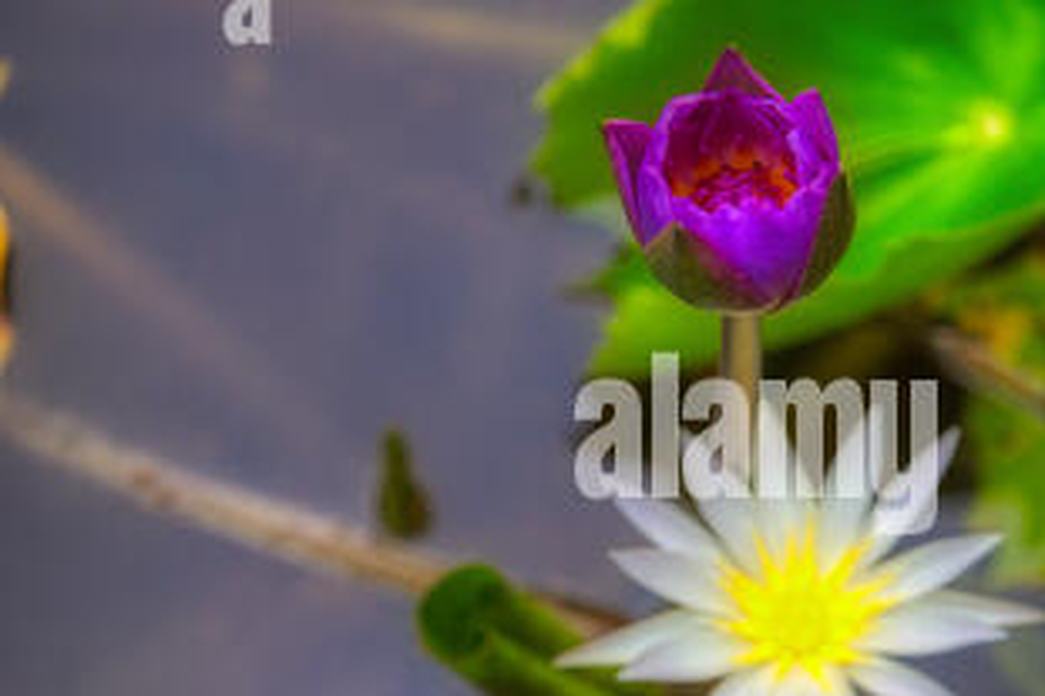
How far should the jaws open to grab the purple water lily bud at (734,193)? Around 0.049 m
What's the straight distance from the aquatic plant leaf at (535,684) over to the purple water lily bud at (734,193)? Around 0.118 m
